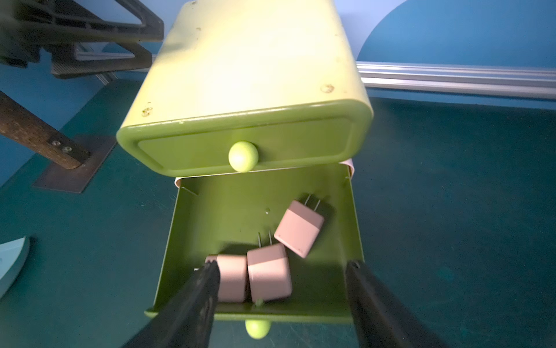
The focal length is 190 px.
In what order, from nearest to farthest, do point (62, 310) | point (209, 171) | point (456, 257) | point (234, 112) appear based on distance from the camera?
point (234, 112) < point (209, 171) < point (456, 257) < point (62, 310)

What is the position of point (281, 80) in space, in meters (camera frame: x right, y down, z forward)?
(0.004, -0.061, 0.142)

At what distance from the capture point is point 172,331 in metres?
0.06

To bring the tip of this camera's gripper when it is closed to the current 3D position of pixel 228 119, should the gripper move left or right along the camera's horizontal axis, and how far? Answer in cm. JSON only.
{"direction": "left", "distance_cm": 3.8}

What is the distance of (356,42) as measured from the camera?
1.166 feet

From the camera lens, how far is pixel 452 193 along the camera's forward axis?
12.03 inches

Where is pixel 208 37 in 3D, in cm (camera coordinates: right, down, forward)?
(-6.7, -12.1, 19.2)

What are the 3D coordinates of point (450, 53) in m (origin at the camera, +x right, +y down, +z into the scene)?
(0.290, -0.179, 0.323)

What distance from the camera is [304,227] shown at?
238mm

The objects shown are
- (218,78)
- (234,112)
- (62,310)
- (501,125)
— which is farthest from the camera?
(501,125)

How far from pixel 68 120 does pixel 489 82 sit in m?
0.98

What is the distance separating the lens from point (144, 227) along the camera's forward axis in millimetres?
354

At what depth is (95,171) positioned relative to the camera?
43.7cm

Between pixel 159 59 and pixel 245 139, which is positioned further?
pixel 159 59

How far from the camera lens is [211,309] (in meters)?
0.09

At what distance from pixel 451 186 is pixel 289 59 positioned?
1.084 ft

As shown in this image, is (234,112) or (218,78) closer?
(234,112)

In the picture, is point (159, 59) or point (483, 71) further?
point (483, 71)

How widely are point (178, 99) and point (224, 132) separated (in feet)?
0.14

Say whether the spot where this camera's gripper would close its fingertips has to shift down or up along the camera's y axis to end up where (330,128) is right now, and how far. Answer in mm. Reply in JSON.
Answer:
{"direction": "up", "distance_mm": 79}

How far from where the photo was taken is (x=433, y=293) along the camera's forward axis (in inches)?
9.73

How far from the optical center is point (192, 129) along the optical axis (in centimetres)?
13.7

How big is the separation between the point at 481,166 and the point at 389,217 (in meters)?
0.18

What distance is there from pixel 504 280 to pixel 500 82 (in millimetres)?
281

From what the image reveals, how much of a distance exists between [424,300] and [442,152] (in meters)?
0.23

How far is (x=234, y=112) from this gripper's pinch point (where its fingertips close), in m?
0.10

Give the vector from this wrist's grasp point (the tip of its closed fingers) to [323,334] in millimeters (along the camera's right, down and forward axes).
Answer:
(54, 141, 149)
